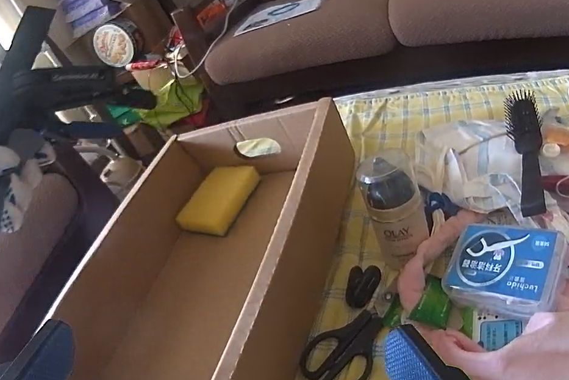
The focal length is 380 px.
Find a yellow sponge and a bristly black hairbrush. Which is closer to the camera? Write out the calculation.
Yellow sponge: pixel (219, 200), depth ≈ 45.5 cm
Bristly black hairbrush: pixel (527, 151), depth ≈ 26.0 cm
Comparison: 26.0 < 45.5
Closer: bristly black hairbrush
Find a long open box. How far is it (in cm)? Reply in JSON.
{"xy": [178, 291], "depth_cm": 41.3}
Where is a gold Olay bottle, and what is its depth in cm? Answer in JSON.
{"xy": [397, 212], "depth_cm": 26.9}
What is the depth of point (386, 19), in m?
0.843
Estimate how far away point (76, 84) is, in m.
0.260
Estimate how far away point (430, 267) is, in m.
0.283
